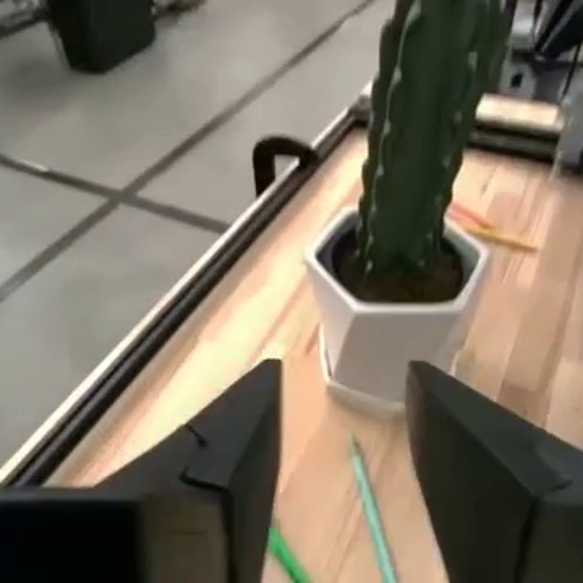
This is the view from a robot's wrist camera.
- The pale teal stick at (382,541): offset from the fingertips, in the hand frame?
- right by 4.8 cm, down by 25.1 cm, forward by 20.9 cm
- if the hand moves 42 cm straight ahead, does it still fall short of the pot at (378,337)
- nope
- The pot at (378,337), left or right of the fingertips, and how much?
- right by 4.3 cm
